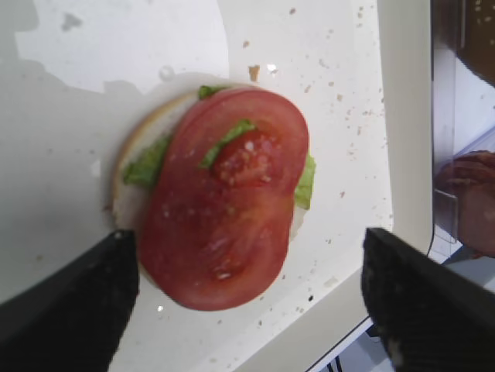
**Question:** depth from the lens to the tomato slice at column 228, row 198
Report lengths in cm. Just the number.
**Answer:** 14.3

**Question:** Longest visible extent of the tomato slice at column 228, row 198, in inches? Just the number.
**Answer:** 3.5

